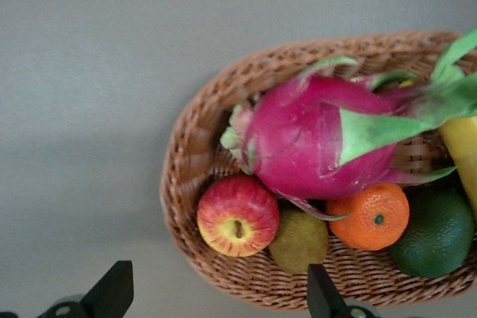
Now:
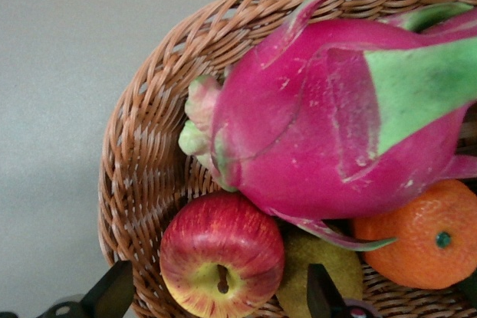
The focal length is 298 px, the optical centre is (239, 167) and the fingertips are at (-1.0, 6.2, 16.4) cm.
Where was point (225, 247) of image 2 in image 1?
[244, 209]
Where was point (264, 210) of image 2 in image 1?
[270, 189]
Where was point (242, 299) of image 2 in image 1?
[250, 243]
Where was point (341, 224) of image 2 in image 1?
[318, 203]
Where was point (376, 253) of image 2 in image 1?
[337, 223]
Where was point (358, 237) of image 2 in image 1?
[327, 213]
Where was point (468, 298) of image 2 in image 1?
[396, 262]
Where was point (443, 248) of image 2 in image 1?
[377, 224]
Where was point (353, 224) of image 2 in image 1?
[326, 204]
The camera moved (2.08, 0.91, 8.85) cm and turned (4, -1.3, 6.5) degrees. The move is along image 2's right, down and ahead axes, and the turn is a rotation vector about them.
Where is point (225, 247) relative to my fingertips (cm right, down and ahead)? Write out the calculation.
Same point in image 1: (244, 209)
Lens distortion: small
With the camera's turn undone = (244, 209) rotated by (-4, 1.3, -6.5) degrees = (257, 229)
Disparity in x = 257 - 225 = 32 px
Pixels from centre = 257 - 239 = 18 px
Depth = (focal length × move right - pixels from centre × move ahead) / disparity = (298 × 2.08 - 18 × 8.85) / 32 = (619.84 - 159.3) / 32 = 460.54 / 32 = 14.4 cm
Right of the camera = (x - centre x) × depth / focal length = (225 - 239) × 14.4 / 298 = -0.7 cm
Down from the camera = (y - centre y) × depth / focal length = (247 - 167) × 14.4 / 298 = 3.9 cm
From the fingertips = (right, down, depth) - fingertips = (-0.7, 3.9, 14.4) - (-1.0, 6.2, 16.4) = (0.3, -2.3, -2.0) cm
Would the fingertips close on that exact spot? no
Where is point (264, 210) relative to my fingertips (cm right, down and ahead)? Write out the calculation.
Same point in image 1: (270, 189)
Lens distortion: small
With the camera's turn undone = (270, 189) rotated by (-4, 1.3, -6.5) degrees = (281, 206)
Disparity in x = 281 - 264 = 17 px
Pixels from centre = 281 - 239 = 42 px
Depth = (focal length × move right - pixels from centre × move ahead) / disparity = (298 × 2.08 - 42 × 8.85) / 17 = (619.84 - 371.7) / 17 = 248.14 / 17 = 14.6 cm
Right of the camera = (x - centre x) × depth / focal length = (264 - 239) × 14.6 / 298 = 1.2 cm
Down from the camera = (y - centre y) × depth / focal length = (210 - 167) × 14.6 / 298 = 2.1 cm
From the fingertips = (right, down, depth) - fingertips = (1.2, 2.1, 14.6) - (-1.0, 6.2, 16.4) = (2.2, -4.1, -1.8) cm
Would the fingertips close on that exact spot? no
